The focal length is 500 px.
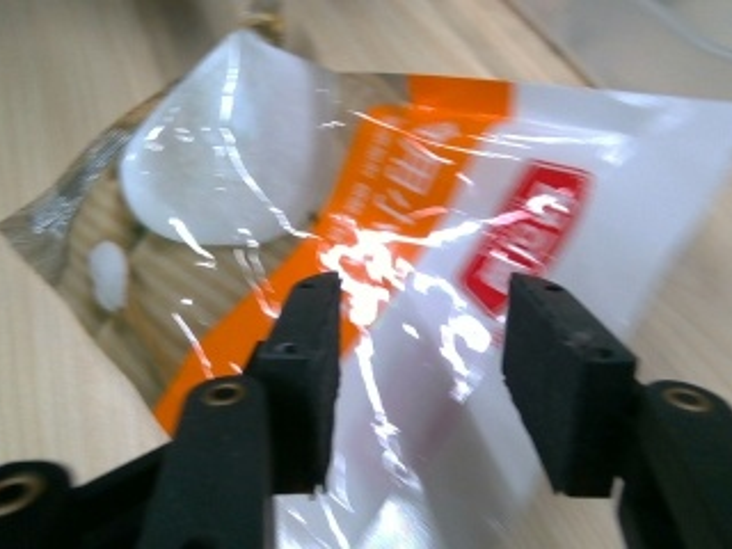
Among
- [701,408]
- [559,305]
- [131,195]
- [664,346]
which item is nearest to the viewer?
[701,408]

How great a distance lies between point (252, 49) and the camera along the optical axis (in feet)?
0.605

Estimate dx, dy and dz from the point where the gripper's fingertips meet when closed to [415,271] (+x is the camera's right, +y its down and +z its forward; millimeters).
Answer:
(4, -8, 41)

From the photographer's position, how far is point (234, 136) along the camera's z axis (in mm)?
181

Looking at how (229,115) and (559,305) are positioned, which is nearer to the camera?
(559,305)

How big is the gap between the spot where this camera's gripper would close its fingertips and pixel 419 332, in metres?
0.036

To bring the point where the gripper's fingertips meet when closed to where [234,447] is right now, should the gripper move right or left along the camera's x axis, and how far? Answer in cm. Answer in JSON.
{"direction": "left", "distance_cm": 2.6}

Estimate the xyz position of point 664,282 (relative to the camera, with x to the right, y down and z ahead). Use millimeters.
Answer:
(99, 3, 162)

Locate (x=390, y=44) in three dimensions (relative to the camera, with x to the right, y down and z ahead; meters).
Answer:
(0.011, -0.109, 0.234)

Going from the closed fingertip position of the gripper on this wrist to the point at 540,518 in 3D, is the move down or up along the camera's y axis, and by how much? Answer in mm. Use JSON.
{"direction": "down", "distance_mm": 60}

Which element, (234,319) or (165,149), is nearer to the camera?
(234,319)

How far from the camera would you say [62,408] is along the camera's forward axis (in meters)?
0.169

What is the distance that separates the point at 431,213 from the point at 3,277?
0.559 ft

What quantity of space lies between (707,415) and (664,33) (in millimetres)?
217

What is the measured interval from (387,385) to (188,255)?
8.1cm

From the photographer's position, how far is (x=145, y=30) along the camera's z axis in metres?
0.265

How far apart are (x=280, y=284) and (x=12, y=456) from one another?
0.104 m

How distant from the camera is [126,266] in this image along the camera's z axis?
0.578 ft

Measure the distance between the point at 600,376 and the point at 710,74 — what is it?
0.651 ft

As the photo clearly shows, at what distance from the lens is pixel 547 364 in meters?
0.079

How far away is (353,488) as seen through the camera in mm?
140

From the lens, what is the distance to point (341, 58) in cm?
23.4

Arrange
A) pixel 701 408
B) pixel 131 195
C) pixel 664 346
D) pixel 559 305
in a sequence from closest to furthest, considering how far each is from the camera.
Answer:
pixel 701 408, pixel 559 305, pixel 664 346, pixel 131 195

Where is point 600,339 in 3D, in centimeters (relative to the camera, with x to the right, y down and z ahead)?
(3.5, 1.0, 7.3)

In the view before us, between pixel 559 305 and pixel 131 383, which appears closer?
pixel 559 305

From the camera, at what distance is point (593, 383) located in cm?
6.8

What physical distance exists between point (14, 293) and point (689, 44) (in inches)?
11.66
